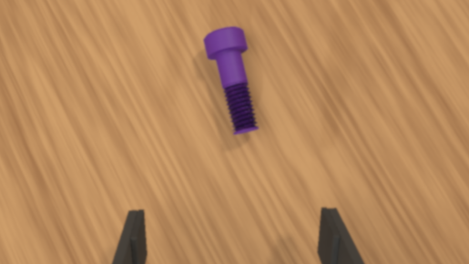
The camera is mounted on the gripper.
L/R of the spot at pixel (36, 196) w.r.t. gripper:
Left
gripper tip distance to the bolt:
2.5 in
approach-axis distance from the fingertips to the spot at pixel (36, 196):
1.6 in
